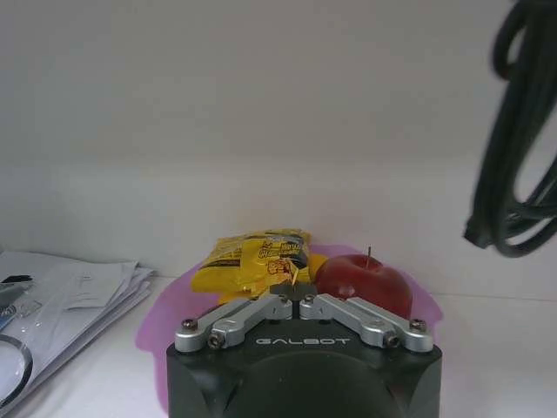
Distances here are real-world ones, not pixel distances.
Question: How far would I have to move to get from the spot at pixel (206, 173) to the spot at pixel (120, 239) in a straight line?
Answer: Roughly 0.159m.

Question: How far would I have to move to get from the spot at pixel (484, 131) to the spot at pixel (509, 136) in a straight line?
Answer: Roughly 0.270m.

Question: How far would I have to move to get from the spot at pixel (271, 141) to the spot at pixel (68, 238) in a straight line?
Answer: Roughly 0.317m.

Question: Check which of the spot at pixel (120, 239) and the spot at pixel (484, 131) is farther from the camera.
Answer: The spot at pixel (120, 239) is further away.

Question: the depth at the spot at pixel (68, 238)?
Answer: About 0.463m from the camera.

